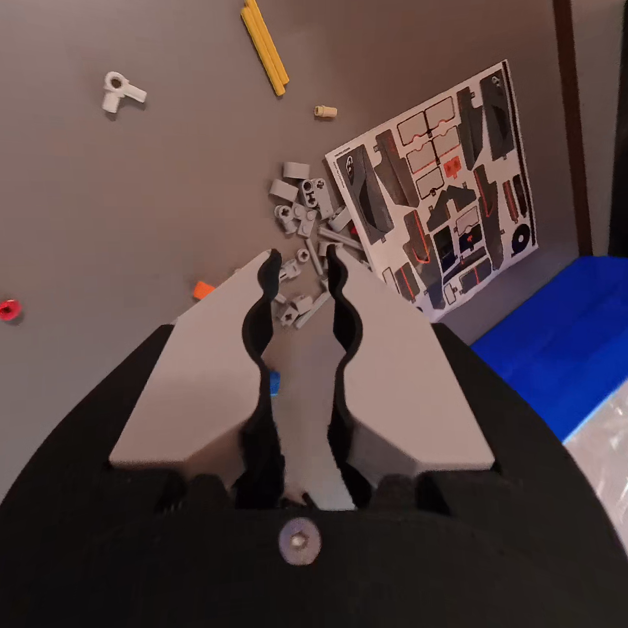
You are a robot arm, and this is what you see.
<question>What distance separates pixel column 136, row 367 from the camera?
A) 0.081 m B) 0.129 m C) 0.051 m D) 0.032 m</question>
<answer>A)</answer>
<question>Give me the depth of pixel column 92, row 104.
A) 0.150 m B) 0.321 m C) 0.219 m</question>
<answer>A)</answer>
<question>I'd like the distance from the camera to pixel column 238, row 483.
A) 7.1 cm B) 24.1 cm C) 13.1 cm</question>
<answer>B)</answer>
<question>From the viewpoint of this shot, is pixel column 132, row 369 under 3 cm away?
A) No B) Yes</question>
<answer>A)</answer>
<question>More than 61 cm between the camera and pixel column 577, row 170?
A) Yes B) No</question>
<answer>B)</answer>
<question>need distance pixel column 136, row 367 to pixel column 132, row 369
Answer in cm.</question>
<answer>0.1 cm</answer>
